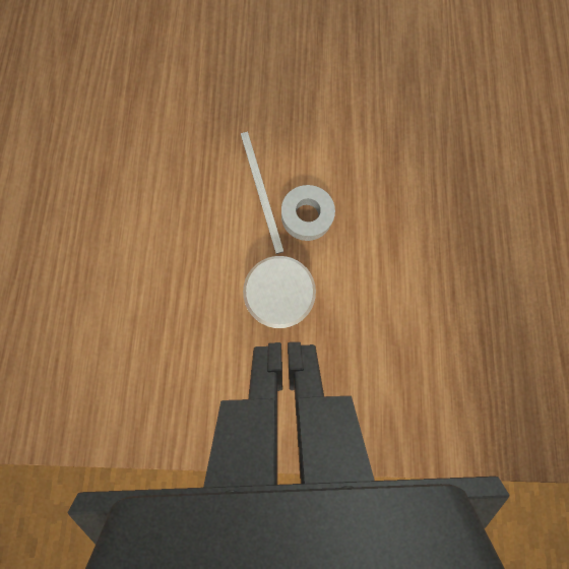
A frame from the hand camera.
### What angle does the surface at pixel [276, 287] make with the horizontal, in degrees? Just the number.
0

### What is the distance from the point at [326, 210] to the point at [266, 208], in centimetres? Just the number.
7.9

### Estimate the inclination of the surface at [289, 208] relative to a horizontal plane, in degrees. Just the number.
0

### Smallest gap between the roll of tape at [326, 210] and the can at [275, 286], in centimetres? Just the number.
3.5

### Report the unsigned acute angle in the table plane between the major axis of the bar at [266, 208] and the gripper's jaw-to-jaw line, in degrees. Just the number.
76

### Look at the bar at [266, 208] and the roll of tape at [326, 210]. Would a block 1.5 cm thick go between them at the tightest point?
No

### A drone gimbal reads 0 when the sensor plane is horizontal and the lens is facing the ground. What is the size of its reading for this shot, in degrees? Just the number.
10

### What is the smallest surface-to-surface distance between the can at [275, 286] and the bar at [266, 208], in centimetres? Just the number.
1.1

